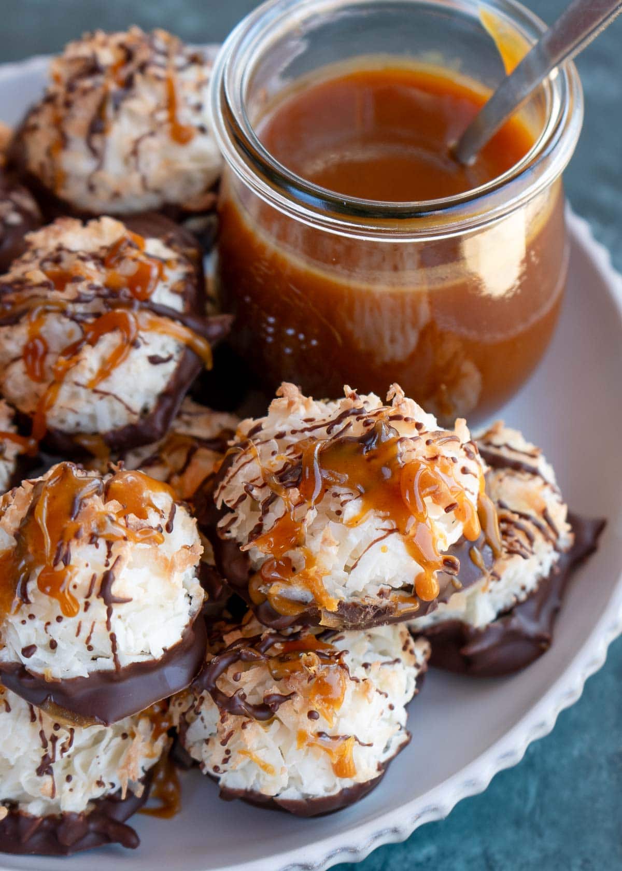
Set the gripper width for the caramel sauce in jar: how wide is it (mm)? Digits only.

75

What width must the gripper clear to close on the chocolate base of macaroon located at <344, 612> (mm)? Digits only.

45

Confirm or deny: the caramel drizzle on macaroon located at <378, 495> is wider than 91 millimeters. (Y/N)

N

The caramel drizzle on macaroon located at <378, 495> is how far from the caramel sauce in jar located at <387, 282> (mm)? Digits only.

51

How wide does the chocolate-dipped macaroon located at <352, 509> measure (mm)? Digits only.

49

Give the depth of the caramel sauce in jar relative to the camera. Use mm. Digits only.

275

From this vantage point, how far off is the chocolate-dipped macaroon located at <352, 509> (mm)? Digits only.

241

